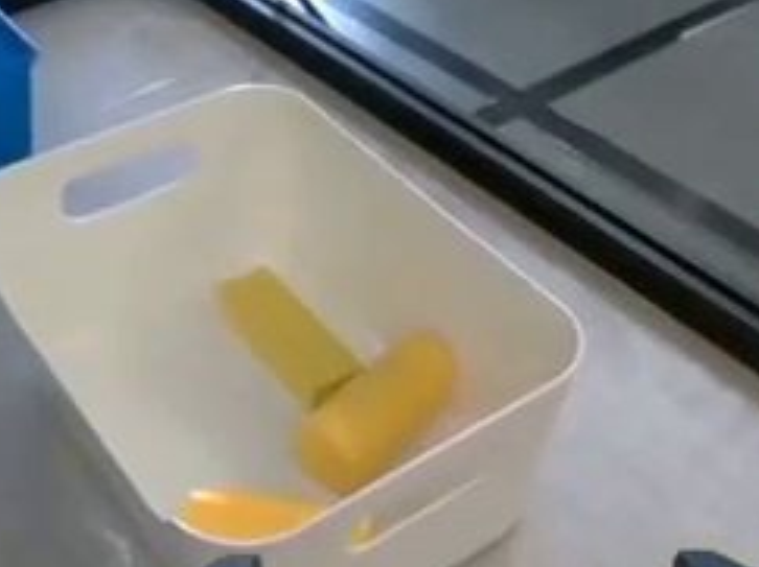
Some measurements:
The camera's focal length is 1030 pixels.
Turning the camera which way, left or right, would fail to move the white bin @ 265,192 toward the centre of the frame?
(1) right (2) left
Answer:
(1)
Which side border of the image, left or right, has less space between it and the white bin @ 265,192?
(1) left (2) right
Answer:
(1)
